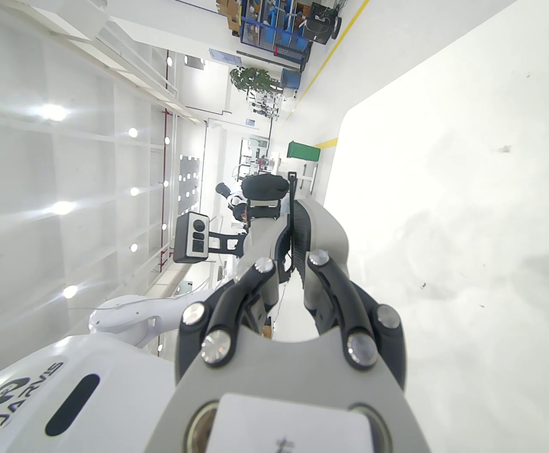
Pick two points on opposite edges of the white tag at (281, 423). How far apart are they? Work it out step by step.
Real size ≈ 3.5 cm
Edge pixels: (214, 423), (369, 423)
Size in the image = 369 - 214 = 155 px
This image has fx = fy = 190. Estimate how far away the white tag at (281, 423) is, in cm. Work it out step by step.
Distance from the camera = focal length · real size / size in the image = 190 · 3.5 / 155 = 4.3 cm
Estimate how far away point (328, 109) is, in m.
2.721
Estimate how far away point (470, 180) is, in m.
0.251
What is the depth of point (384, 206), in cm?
40.1
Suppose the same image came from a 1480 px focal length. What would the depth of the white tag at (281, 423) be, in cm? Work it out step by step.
Distance from the camera = focal length · real size / size in the image = 1480 · 3.5 / 155 = 33.4 cm
